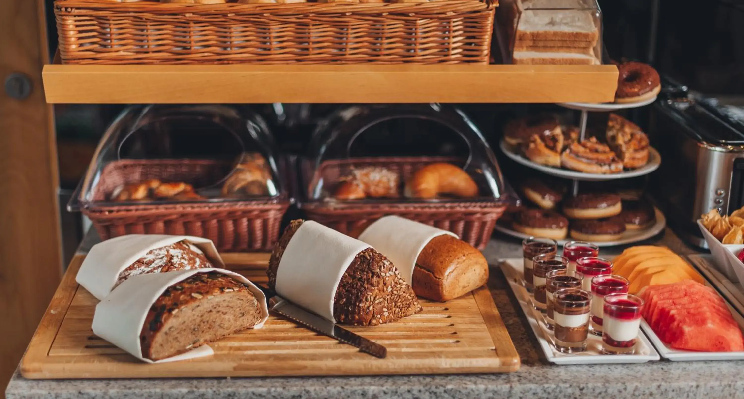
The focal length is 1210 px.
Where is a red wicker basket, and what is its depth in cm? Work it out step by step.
Location: (423, 212)
Edges: (309, 192), (499, 216)
Size in pixels = √((499 - 309)² + (216 - 192)²) = 192 px
Physical size ≈ 33.6 cm
Depth = focal length × physical size / size in pixels = 1210 × 33.6 / 192 = 211.8 cm
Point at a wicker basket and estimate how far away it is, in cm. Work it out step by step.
Location: (185, 214)
Edges: (93, 191), (279, 225)
Size in pixels = √((279 - 93)² + (225 - 191)²) = 189 px
Physical size ≈ 32.9 cm
Depth = focal length × physical size / size in pixels = 1210 × 32.9 / 189 = 210.6 cm
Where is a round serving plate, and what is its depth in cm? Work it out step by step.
Location: (620, 241)
Edges: (498, 231), (662, 229)
Size in pixels = √((662 - 498)² + (231 - 229)²) = 164 px
Physical size ≈ 30.3 cm
Depth = focal length × physical size / size in pixels = 1210 × 30.3 / 164 = 223.6 cm
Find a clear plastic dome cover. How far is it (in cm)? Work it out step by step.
Location: (182, 154)
Edges: (91, 161), (273, 148)
Size in pixels = √((273 - 91)² + (161 - 148)²) = 182 px
Physical size ≈ 34.0 cm
Depth = focal length × physical size / size in pixels = 1210 × 34.0 / 182 = 226.0 cm
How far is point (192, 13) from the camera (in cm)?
190.6
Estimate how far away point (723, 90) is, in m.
2.39
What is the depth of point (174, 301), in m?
1.77
